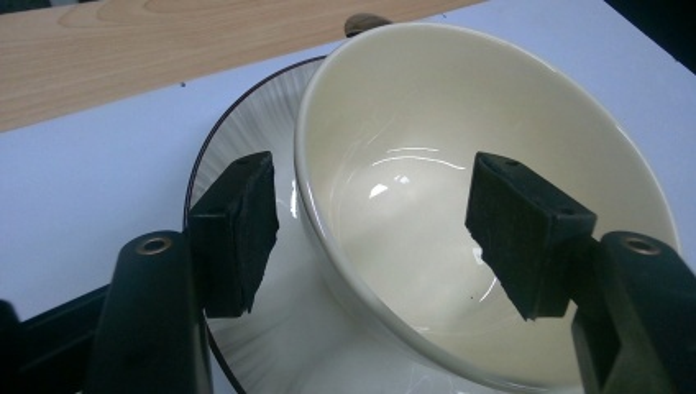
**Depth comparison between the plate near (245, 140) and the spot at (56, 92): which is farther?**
The spot at (56, 92) is the farther one.

